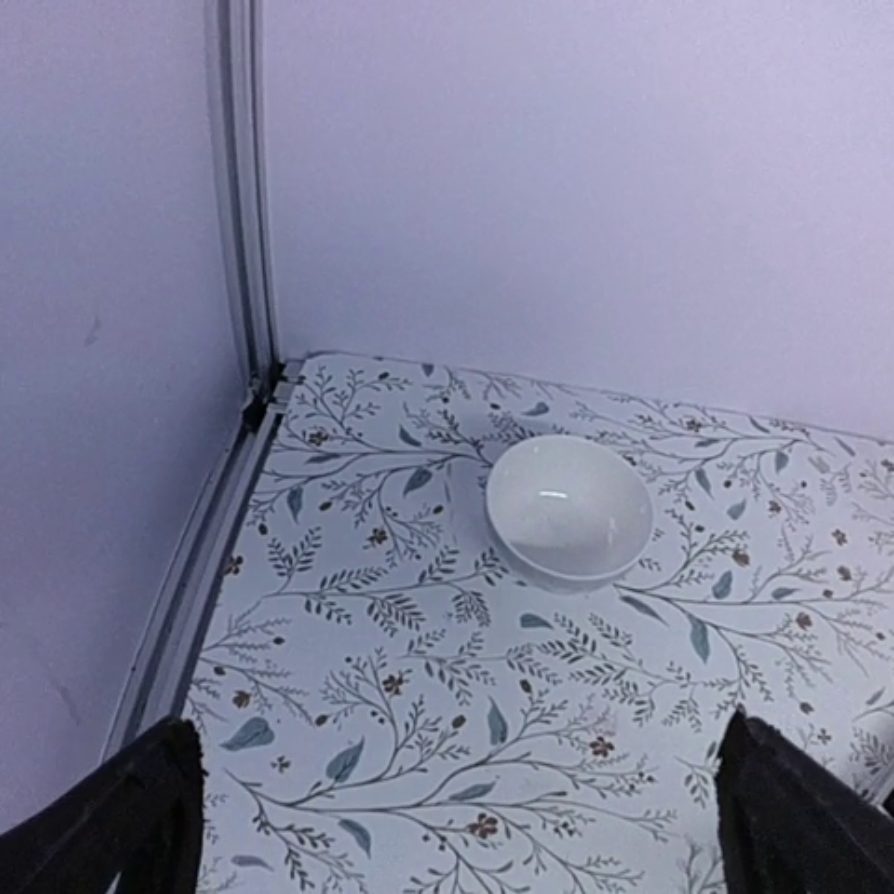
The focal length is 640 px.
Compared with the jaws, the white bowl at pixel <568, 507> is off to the right.
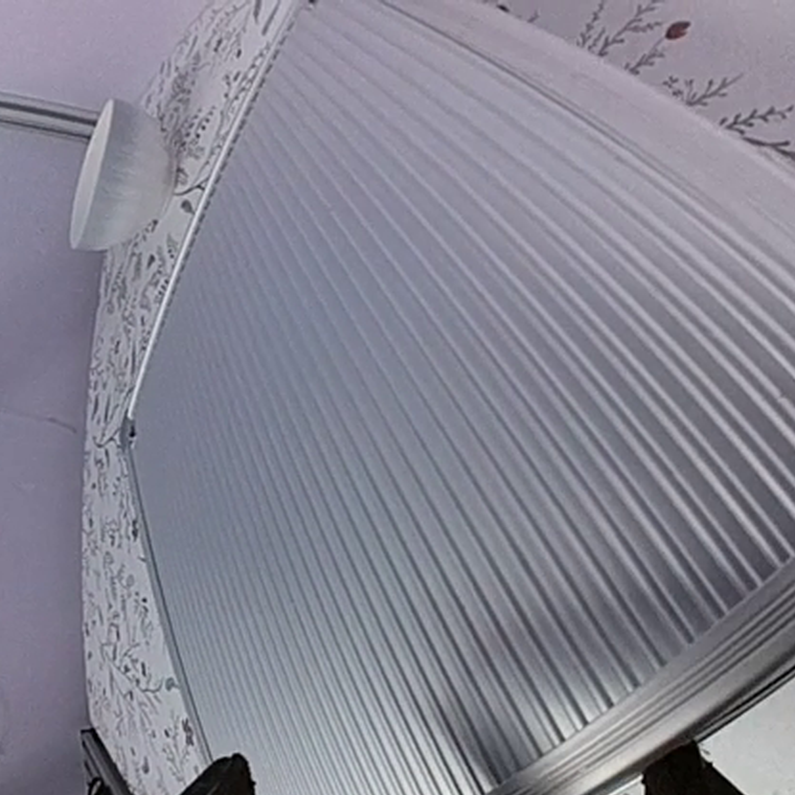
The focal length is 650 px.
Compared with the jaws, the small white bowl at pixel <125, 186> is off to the left.
